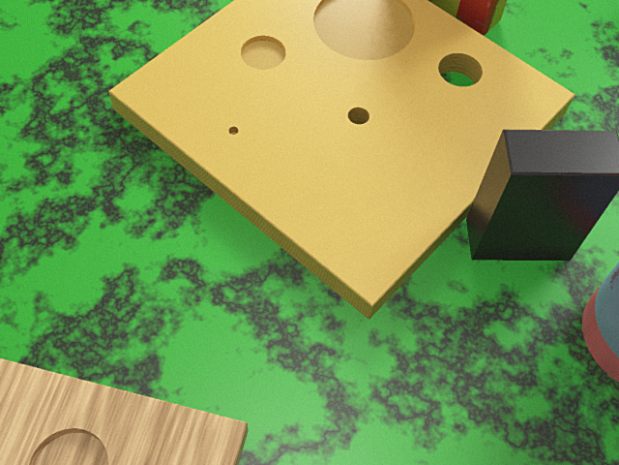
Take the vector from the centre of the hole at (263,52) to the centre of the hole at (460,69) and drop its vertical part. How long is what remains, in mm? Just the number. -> 94
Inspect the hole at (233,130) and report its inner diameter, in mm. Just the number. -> 4
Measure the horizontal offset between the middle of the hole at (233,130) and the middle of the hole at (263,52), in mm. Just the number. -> 48
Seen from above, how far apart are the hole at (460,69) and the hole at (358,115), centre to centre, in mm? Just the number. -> 57
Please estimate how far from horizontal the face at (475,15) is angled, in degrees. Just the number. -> 90
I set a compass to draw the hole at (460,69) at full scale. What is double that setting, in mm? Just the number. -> 21
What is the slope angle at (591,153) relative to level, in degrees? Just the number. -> 0
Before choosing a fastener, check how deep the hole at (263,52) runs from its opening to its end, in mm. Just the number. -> 3
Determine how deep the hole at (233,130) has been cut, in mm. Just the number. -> 4
